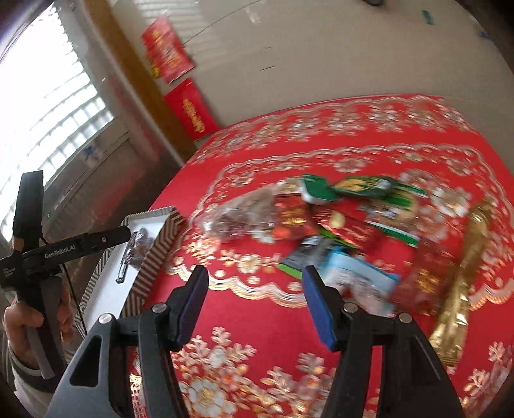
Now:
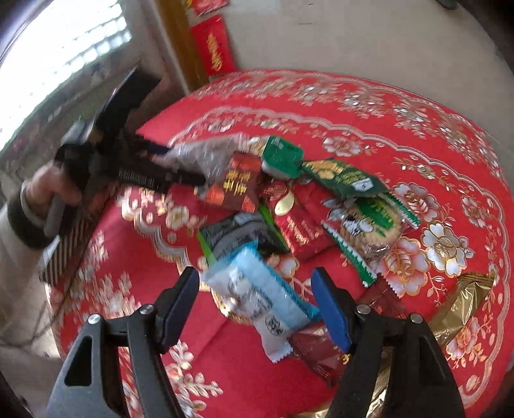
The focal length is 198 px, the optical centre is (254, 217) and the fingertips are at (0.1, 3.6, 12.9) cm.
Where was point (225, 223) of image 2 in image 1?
[302, 249]
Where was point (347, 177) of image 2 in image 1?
[371, 184]
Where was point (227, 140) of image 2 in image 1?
[264, 189]
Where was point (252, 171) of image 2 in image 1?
[301, 205]
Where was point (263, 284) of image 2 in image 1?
[359, 270]
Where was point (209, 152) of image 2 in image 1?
[254, 203]
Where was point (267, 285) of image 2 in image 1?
[361, 270]
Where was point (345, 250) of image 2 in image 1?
[391, 232]
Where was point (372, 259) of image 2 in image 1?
[409, 230]
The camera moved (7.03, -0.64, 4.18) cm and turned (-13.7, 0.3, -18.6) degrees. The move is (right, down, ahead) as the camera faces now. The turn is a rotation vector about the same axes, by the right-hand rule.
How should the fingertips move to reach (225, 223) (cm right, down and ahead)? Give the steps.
In image 1: (302, 249)
Lens distortion: small
Without the rotation = (302, 249) rotated by (13.7, -0.3, 18.6) degrees = (295, 215)
Parallax in x = 295 - 225 = 70 px
Pixels from centre = 295 - 254 = 41 px
Depth = (focal length * move right - pixels from centre * move ahead) / parallax = (198 * 7.03 - 41 * 4.18) / 70 = (1391.94 - 171.38) / 70 = 1220.56 / 70 = 17.4 cm
Right of the camera = (x - centre x) * depth / focal length = (225 - 254) * 17.4 / 198 = -2.5 cm
Down from the camera = (y - centre y) * depth / focal length = (223 - 217) * 17.4 / 198 = 0.5 cm
Offset = (right, down, depth) - fingertips = (-2.5, 0.5, 17.4) - (0.1, 3.6, 12.9) = (-2.6, -3.1, 4.5) cm
Would the fingertips close on that exact spot? no
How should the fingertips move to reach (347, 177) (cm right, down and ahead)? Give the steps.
In image 1: (371, 184)
Lens distortion: too large to triangulate
Depth ~ 15.3 cm
Right of the camera ~ 7.9 cm
Down from the camera ~ -3.3 cm
Offset = (right, down, depth) - fingertips = (7.9, -3.3, 15.3) - (0.1, 3.6, 12.9) = (7.8, -6.9, 2.4) cm
Would the fingertips close on that exact spot? no
